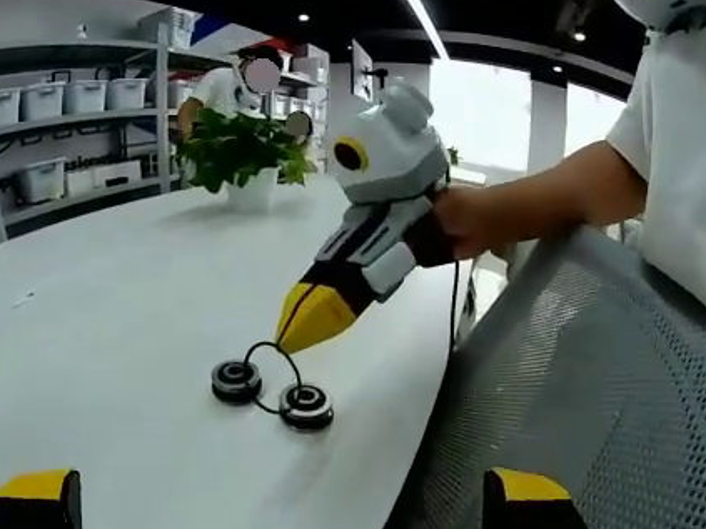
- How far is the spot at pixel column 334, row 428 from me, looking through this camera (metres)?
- Around 0.252 metres
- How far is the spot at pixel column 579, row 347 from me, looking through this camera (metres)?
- Around 0.207 metres
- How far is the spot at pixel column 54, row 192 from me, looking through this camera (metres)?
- Around 1.666 metres
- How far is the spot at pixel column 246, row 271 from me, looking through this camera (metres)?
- Around 0.540 metres
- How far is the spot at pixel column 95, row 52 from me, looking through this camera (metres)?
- Around 1.705 metres
